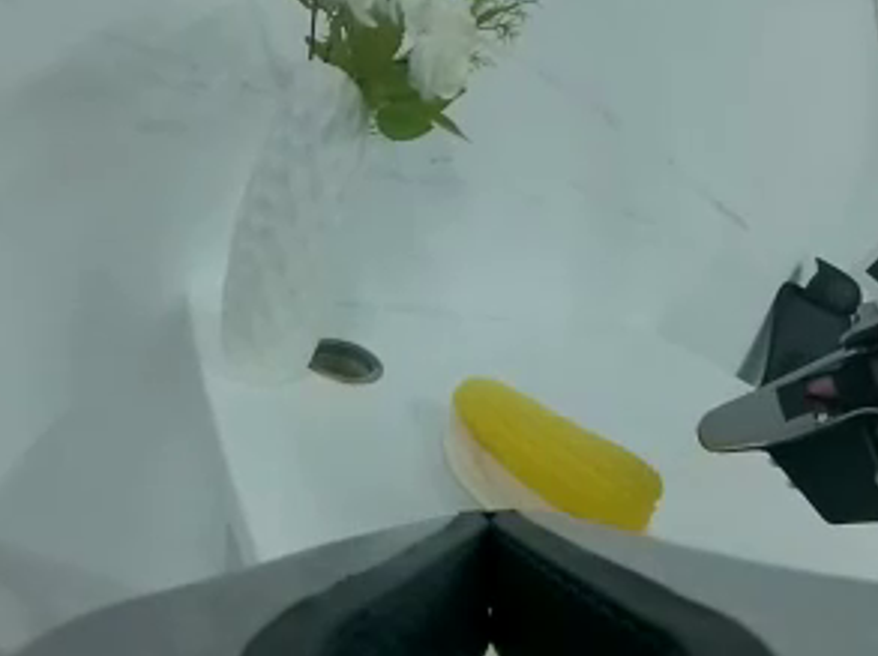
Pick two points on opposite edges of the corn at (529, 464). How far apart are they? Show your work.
Physical size: about 14.6 cm
Opposite edges: (450, 421), (645, 527)
Size in pixels = sqrt((645 - 450)^2 + (527 - 421)^2) = 222 px
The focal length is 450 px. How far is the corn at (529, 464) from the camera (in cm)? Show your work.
Distance from the camera = focal length * physical size / size in pixels = 450 * 14.6 / 222 = 29.6 cm
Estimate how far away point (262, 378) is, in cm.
28.6
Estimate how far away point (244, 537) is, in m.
0.18
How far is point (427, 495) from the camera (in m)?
0.25
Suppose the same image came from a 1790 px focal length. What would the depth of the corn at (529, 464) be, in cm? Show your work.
Distance from the camera = focal length * physical size / size in pixels = 1790 * 14.6 / 222 = 117.7 cm
